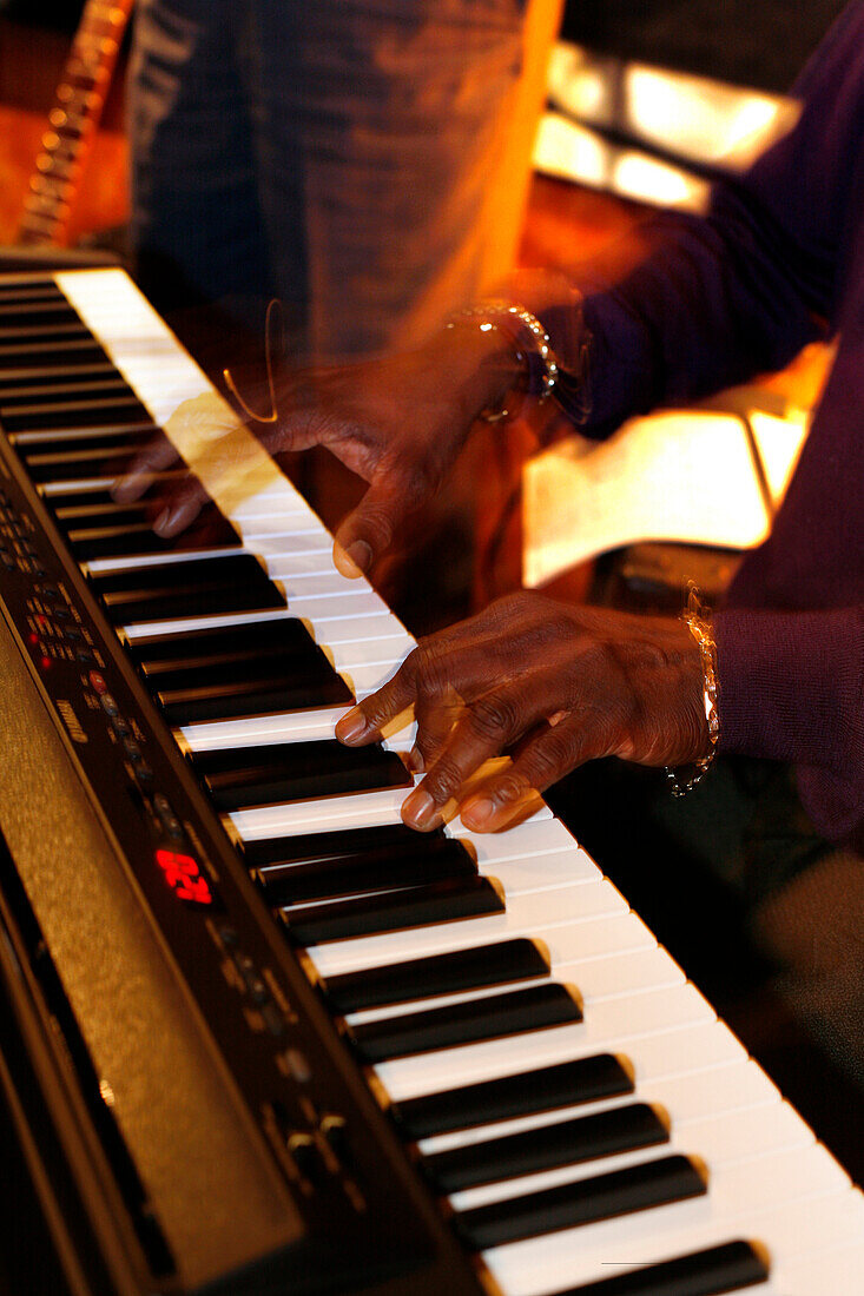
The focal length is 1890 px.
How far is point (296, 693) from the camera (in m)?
0.843
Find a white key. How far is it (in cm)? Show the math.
Position in the image: (475, 930)
Edges: (317, 963), (620, 898)
Span in the image = sqrt((620 - 317)**2 + (963 - 898)**2) = 310 px
True span ~ 12.3 cm
Depth = focal length * true span / span in the image = 1890 * 12.3 / 310 = 75.0 cm
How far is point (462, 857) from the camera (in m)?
0.771
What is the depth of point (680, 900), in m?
0.964
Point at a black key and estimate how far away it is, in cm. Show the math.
Position in the image: (582, 1203)
Edges: (461, 1231), (701, 1175)
Span in the image = sqrt((701 - 461)**2 + (1231 - 1175)**2) = 246 px
True span ~ 8.8 cm
Depth = focal length * true span / span in the image = 1890 * 8.8 / 246 = 67.6 cm
